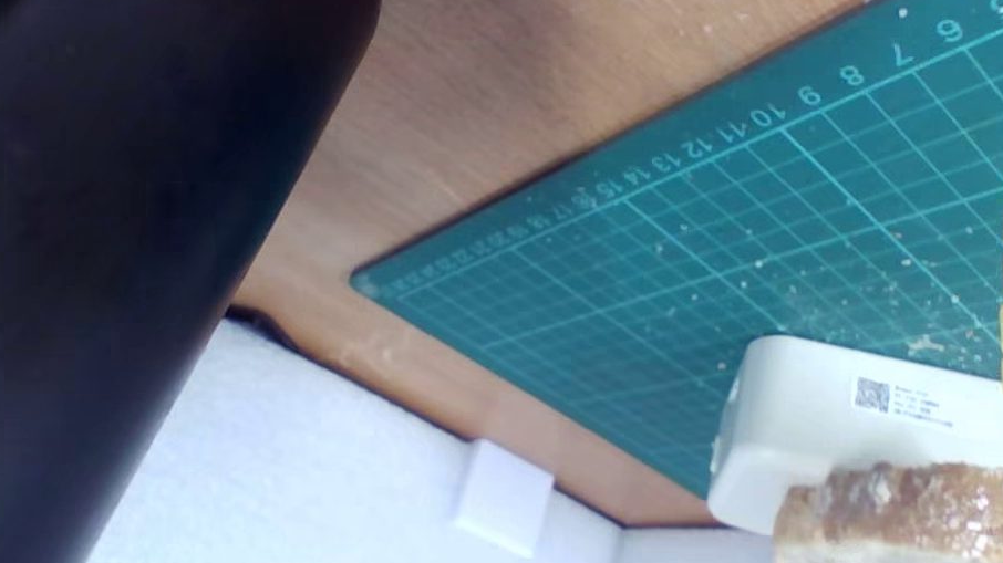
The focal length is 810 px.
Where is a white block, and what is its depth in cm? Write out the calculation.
Position in the image: (505, 493)
Edges: (488, 541), (515, 455)
Apparent size = sqrt((515 - 488)**2 + (541 - 455)**2) = 90 px
Real size ~ 6.6 cm
Depth = focal length * real size / apparent size = 810 * 6.6 / 90 = 59.4 cm
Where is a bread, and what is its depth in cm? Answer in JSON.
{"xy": [903, 541], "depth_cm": 28.0}
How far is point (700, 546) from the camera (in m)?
0.637
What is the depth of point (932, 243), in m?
0.289
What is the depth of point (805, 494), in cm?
34.5
